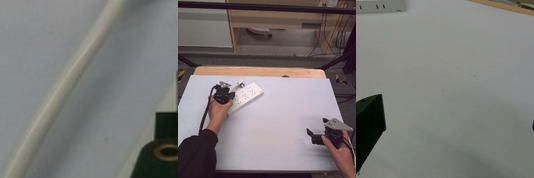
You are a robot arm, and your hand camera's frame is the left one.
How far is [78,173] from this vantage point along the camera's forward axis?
0.452ft

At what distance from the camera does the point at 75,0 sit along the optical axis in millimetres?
179

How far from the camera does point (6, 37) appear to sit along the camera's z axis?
174mm

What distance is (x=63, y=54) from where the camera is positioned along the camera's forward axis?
16.4cm

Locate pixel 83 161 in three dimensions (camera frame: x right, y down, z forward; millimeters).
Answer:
(-1, 26, 140)

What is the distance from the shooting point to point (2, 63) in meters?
0.167

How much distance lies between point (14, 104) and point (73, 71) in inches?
1.33

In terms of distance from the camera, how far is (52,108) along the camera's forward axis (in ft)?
0.430

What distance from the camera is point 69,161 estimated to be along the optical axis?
14.1 centimetres

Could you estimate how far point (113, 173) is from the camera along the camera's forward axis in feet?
0.445

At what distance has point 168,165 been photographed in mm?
65

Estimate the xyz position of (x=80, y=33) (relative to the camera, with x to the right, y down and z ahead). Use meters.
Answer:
(-0.003, -0.024, 0.169)

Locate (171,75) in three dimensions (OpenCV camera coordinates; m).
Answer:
(0.034, -0.006, 0.151)
